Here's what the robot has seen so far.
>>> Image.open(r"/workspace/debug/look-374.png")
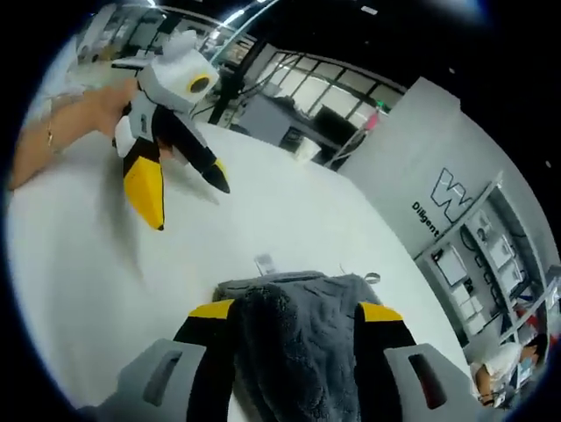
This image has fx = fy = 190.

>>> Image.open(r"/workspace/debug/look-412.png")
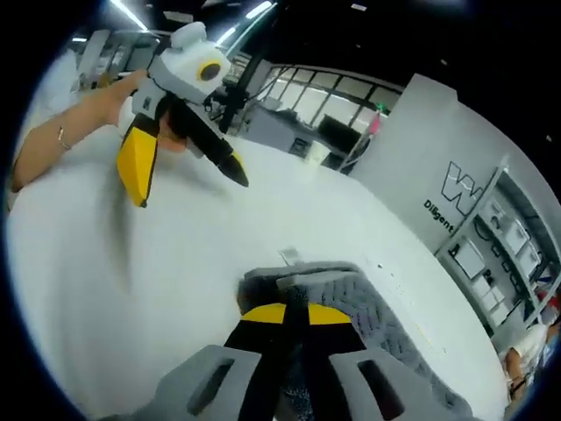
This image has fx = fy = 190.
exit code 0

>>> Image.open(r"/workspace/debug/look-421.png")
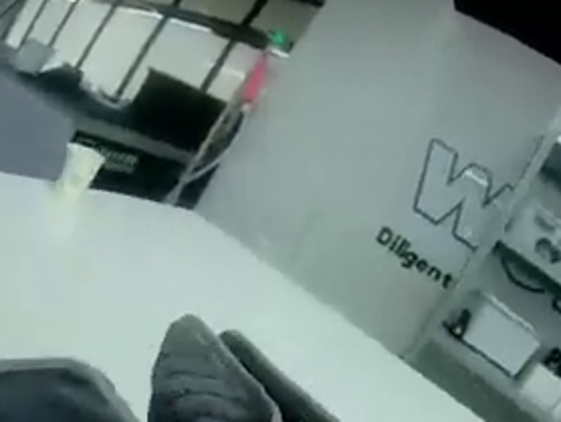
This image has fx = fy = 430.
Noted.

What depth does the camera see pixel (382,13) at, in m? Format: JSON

{"result_m": 2.65}

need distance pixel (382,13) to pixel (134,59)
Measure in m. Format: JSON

{"result_m": 2.69}

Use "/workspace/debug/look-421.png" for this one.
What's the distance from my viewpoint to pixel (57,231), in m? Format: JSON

{"result_m": 0.53}

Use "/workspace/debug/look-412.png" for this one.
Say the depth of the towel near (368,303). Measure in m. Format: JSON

{"result_m": 0.18}

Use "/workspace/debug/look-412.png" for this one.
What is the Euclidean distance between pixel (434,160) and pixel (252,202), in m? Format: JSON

{"result_m": 2.58}

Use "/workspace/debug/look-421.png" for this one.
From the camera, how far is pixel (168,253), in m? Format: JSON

{"result_m": 0.70}

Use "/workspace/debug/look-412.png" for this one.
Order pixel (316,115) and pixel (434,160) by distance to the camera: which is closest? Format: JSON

{"result": "pixel (434,160)"}

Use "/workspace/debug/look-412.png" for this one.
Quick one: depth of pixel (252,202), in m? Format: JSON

{"result_m": 0.27}

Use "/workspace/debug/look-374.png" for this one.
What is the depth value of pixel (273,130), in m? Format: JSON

{"result_m": 2.04}

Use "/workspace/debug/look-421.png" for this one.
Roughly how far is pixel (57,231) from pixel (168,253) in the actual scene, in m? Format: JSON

{"result_m": 0.21}

